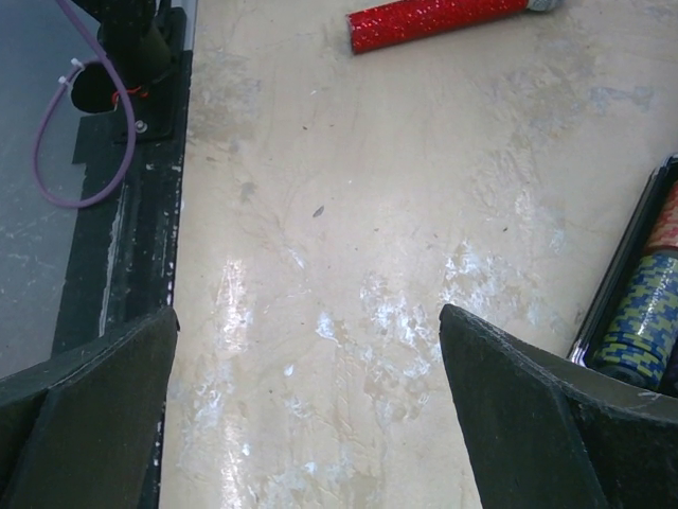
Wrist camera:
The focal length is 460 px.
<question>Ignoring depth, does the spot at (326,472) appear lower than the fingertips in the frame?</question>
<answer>Yes.</answer>
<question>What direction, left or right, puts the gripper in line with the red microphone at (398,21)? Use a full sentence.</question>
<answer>Relative to the gripper, the red microphone at (398,21) is on the right.</answer>
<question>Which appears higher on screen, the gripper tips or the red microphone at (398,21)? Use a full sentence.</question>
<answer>In the photo, the red microphone at (398,21) appears higher than the gripper tips.</answer>
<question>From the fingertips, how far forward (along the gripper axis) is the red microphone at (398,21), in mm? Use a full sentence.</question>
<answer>For the fingertips to be even with the red microphone at (398,21), the arm must advance 433mm.</answer>
